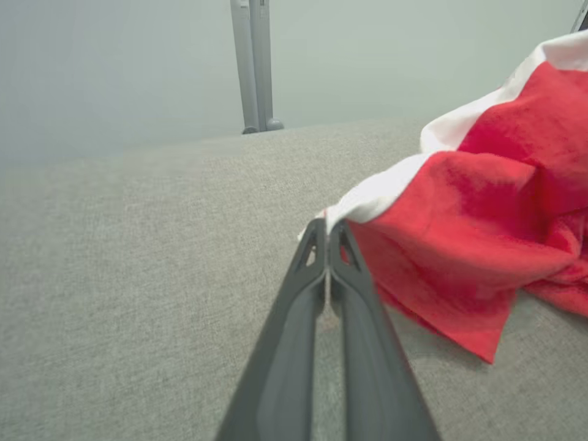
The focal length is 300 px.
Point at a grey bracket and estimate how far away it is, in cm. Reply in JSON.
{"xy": [252, 16], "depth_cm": 55.2}
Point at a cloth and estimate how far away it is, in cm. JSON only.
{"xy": [508, 212], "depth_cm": 14.8}
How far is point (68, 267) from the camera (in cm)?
19.3
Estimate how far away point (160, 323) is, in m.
0.168
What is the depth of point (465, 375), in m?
0.159
